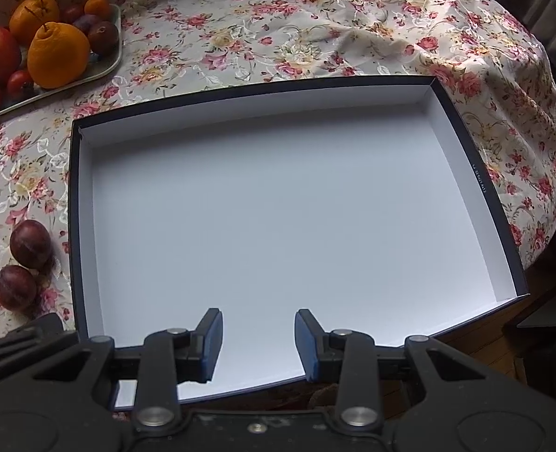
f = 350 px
Taking depth into account, the surface at column 52, row 196 and the surface at column 35, row 44 are 15 cm apart.
Between the surface at column 35, row 44 and the surface at column 17, row 409, the one more in the foreground is the surface at column 17, row 409.
In this image, the depth of the surface at column 255, row 1 is roughly 36 cm.
In camera coordinates, the surface at column 130, row 250 has a depth of 24 cm.
